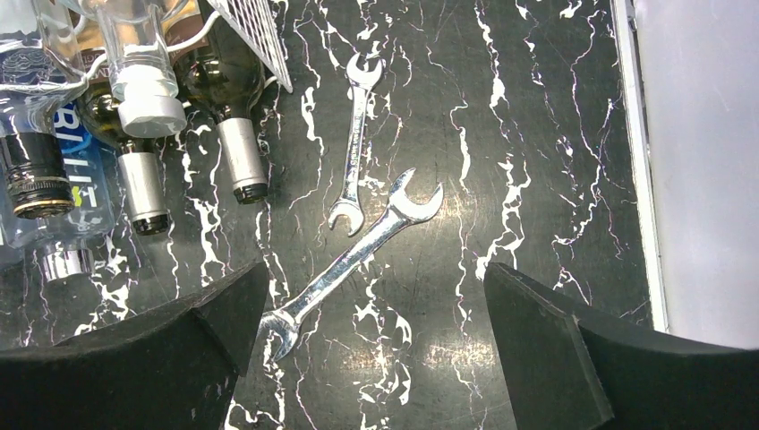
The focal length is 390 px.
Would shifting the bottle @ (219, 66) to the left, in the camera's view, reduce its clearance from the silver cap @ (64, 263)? Yes
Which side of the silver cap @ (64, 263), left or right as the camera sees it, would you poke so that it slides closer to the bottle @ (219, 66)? Left
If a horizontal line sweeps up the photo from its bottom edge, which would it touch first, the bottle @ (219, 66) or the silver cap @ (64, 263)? The silver cap
